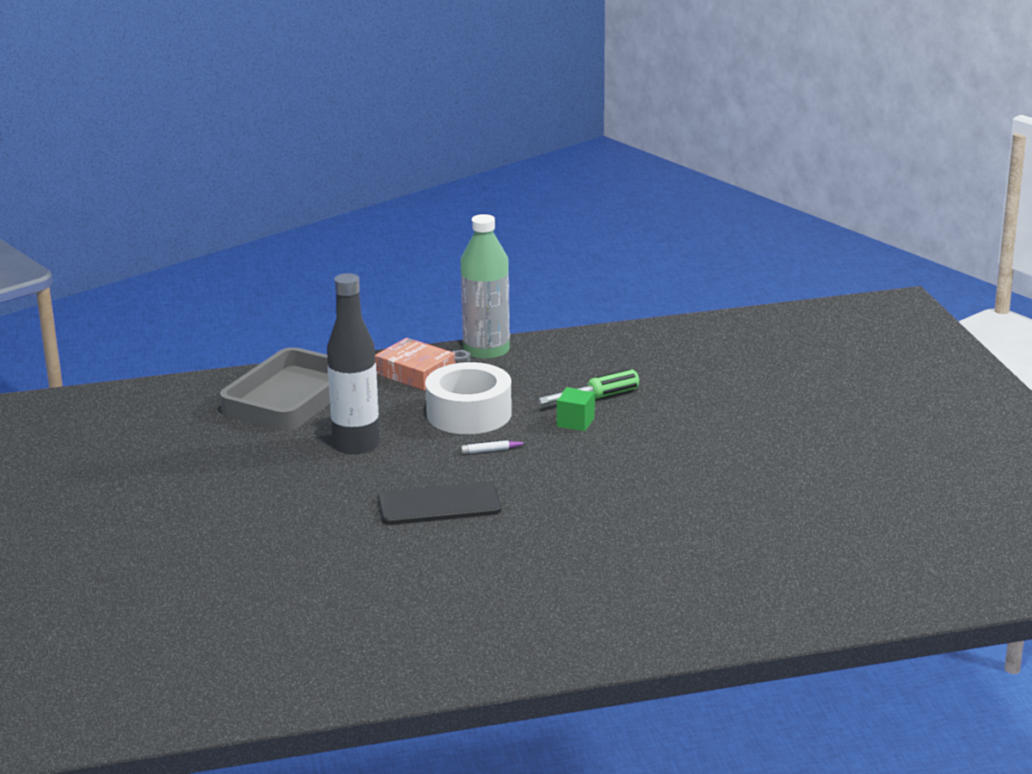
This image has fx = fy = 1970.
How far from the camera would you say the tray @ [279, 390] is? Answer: The z-distance from the camera to the tray @ [279, 390] is 266 cm.
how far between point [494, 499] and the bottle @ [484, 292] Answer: The distance separating point [494, 499] and the bottle @ [484, 292] is roughly 42 cm.
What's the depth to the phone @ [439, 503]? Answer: The camera is separated from the phone @ [439, 503] by 237 cm.
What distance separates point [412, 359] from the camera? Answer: The camera is separated from point [412, 359] by 268 cm.
